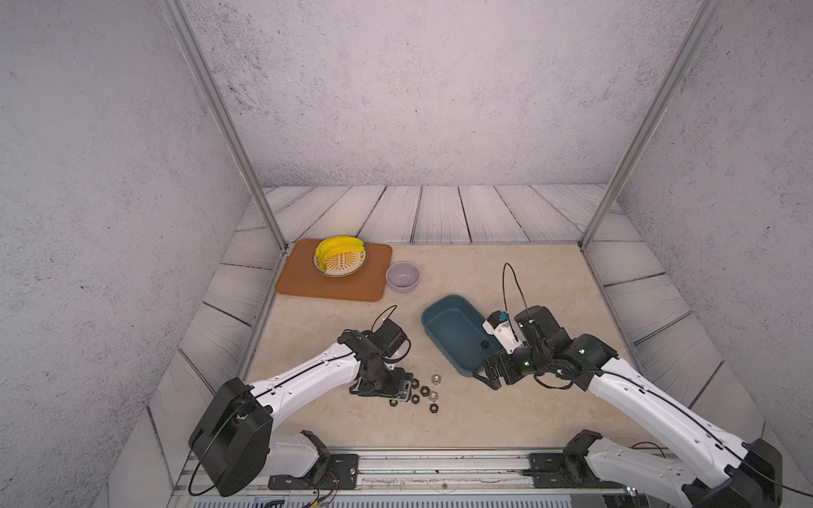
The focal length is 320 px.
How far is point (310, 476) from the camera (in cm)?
64.4
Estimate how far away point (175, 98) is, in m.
0.73
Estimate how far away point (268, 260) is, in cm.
123.2
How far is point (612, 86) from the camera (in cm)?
84.9
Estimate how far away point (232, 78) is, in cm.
82.6
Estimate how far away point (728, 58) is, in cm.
68.6
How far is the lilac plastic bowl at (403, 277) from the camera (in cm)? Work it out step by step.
Real span ≈ 11.2 cm
Edge pixels: (403, 261), (403, 293)
Span in pixels = 293 - 261 = 32 px
Distance from the camera = focal length * real span / span in pixels = 320 * 11.2 / 32 = 112.0 cm
